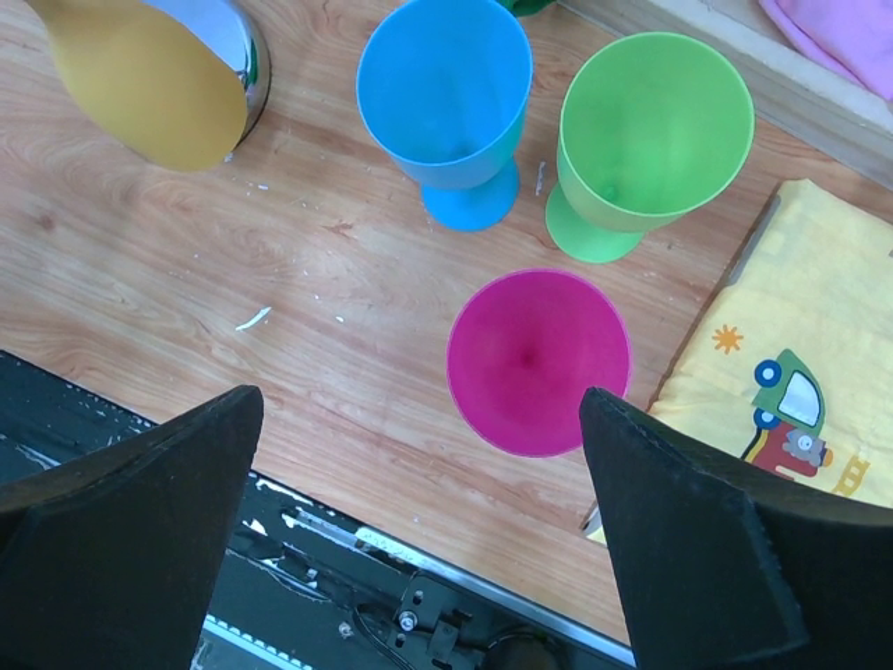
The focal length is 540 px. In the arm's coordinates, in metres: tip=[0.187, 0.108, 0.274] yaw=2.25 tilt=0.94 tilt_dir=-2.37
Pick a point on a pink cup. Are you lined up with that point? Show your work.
Pink cup: at (537, 338)
Spot straight below the gripper: (454, 388)
Error right in the image ≈ 0.041 m
Error up in the image ≈ 0.026 m
Image right, in the arm's axes = (cos(yaw), sin(yaw)) = (cos(2.25), sin(2.25)) = (-0.628, 0.778)
Image up, in the arm's axes = (-sin(yaw), cos(yaw)) = (-0.778, -0.628)
Move = error right × image right + error up × image up = 0.041 × (-0.628, 0.778) + 0.026 × (-0.778, -0.628) = (-0.046, 0.016) m
New position = tip + move = (0.187, 0.108) + (-0.046, 0.016) = (0.141, 0.124) m
Length of the move = √((-0.046)² + 0.016²) = 0.049 m
Lined up (within 0.02 m)? 0.049 ≥ 0.02, so no
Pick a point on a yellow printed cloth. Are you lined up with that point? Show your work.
Yellow printed cloth: at (779, 383)
Spot straight below the gripper: (454, 388)
Error right in the image ≈ 0.208 m
Error up in the image ≈ -0.001 m
Image right, in the arm's axes = (cos(yaw), sin(yaw)) = (cos(2.25), sin(2.25)) = (-0.628, 0.778)
Image up, in the arm's axes = (-sin(yaw), cos(yaw)) = (-0.778, -0.628)
Move = error right × image right + error up × image up = 0.208 × (-0.628, 0.778) + (-0.001) × (-0.778, -0.628) = (-0.130, 0.162) m
New position = tip + move = (0.187, 0.108) + (-0.130, 0.162) = (0.057, 0.270) m
Length of the move = √((-0.130)² + 0.162²) = 0.208 m
Lined up (within 0.02 m)? 0.208 ≥ 0.02, so no
